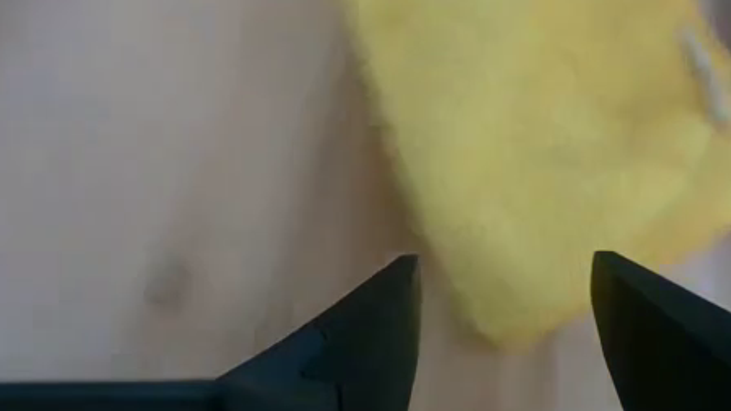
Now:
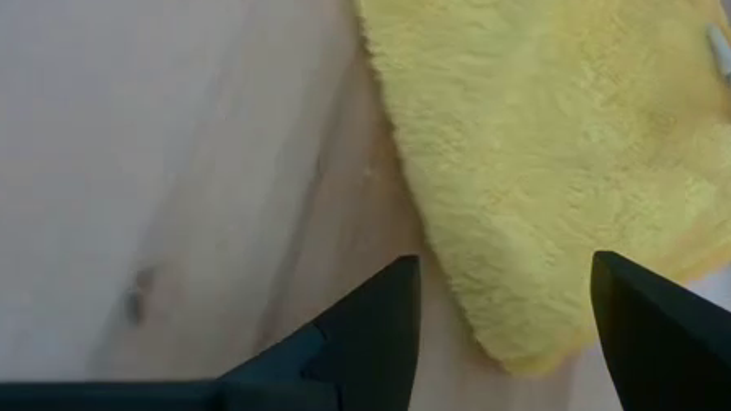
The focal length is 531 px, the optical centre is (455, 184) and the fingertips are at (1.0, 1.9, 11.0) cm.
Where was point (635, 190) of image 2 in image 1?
[609, 179]
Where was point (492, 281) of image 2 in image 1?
[479, 264]
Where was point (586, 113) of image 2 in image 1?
[562, 112]
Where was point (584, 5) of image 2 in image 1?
[564, 10]
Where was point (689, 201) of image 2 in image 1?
[661, 187]
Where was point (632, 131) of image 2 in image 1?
[605, 126]
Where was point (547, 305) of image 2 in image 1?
[531, 285]
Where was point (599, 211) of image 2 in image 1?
[576, 199]
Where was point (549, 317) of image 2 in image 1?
[533, 294]
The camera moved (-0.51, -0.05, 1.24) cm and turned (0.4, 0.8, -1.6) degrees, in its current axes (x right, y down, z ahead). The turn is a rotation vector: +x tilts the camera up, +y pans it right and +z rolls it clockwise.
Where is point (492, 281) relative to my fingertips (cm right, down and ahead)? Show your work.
Same point in image 1: (479, 264)
Lens distortion: small
Without the rotation = (479, 264) rotated by (-0.4, -0.8, 1.6) degrees = (469, 268)
Shift in x = 469 - 492 = -23 px
Pixels from centre = 469 - 455 = 14 px
Depth = (focal length * move right - pixels from centre * move ahead) / shift = (531 * (-0.51) - 14 * 1.24) / (-23) = (-270.81 - 17.36) / (-23) = -288.17 / (-23) = 12.5 cm
Right of the camera = (x - centre x) * depth / focal length = (492 - 455) * 12.5 / 531 = 0.9 cm
Down from the camera = (y - centre y) * depth / focal length = (281 - 184) * 12.5 / 531 = 2.3 cm
Offset = (right, down, depth) - fingertips = (0.9, 2.3, 12.5) - (1.0, 1.9, 11.0) = (-0.1, 0.4, 1.5) cm
Is that point where the fingertips would close? maybe
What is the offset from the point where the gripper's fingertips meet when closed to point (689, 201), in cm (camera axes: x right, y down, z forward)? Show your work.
Same point in image 1: (661, 187)
Lens distortion: small
Without the rotation = (661, 187) rotated by (-0.4, -0.8, 1.6) degrees = (652, 196)
Shift in x = 652 - 689 = -37 px
Pixels from centre = 652 - 455 = 197 px
Depth = (focal length * move right - pixels from centre * move ahead) / shift = (531 * (-0.51) - 197 * 1.24) / (-37) = (-270.81 - 244.28) / (-37) = -515.09 / (-37) = 13.9 cm
Right of the camera = (x - centre x) * depth / focal length = (689 - 455) * 13.9 / 531 = 6.1 cm
Down from the camera = (y - centre y) * depth / focal length = (201 - 184) * 13.9 / 531 = 0.4 cm
Offset = (right, down, depth) - fingertips = (6.1, 0.4, 13.9) - (1.0, 1.9, 11.0) = (5.1, -1.5, 2.9) cm
Is that point where the fingertips would close? no
